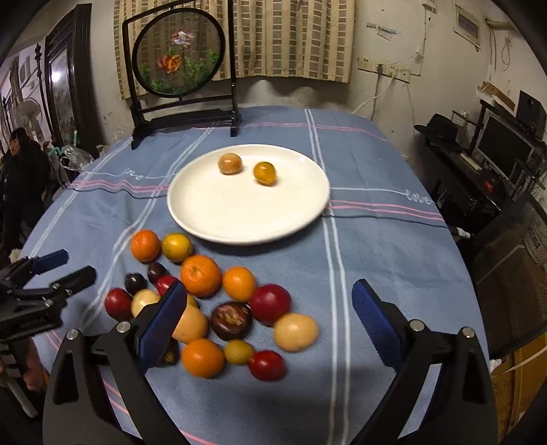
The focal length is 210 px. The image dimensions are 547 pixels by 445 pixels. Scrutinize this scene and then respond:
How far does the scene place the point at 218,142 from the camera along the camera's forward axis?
514 mm

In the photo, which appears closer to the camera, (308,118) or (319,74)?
(308,118)

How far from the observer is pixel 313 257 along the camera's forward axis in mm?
257

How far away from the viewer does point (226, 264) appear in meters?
0.25

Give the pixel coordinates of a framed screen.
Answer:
(177, 51)

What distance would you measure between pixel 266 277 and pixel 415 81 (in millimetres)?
1393

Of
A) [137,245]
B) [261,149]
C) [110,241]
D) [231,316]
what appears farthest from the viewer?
[261,149]

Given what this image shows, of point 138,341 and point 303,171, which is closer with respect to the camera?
point 138,341

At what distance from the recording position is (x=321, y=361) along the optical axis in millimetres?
168

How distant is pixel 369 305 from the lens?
89 millimetres

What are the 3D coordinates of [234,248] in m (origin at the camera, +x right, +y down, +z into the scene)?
(-0.047, 0.032, 0.268)

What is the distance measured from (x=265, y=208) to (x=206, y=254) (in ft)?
0.38

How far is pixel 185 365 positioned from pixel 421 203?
0.43m

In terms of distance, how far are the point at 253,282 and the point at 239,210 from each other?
0.13m

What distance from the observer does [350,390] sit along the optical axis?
143 millimetres

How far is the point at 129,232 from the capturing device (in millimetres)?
282

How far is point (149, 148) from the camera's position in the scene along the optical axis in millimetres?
514

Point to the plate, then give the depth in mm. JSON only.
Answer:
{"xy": [239, 219], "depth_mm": 305}

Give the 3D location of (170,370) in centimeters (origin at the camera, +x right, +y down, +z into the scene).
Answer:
(-10.1, 14.7, 15.6)
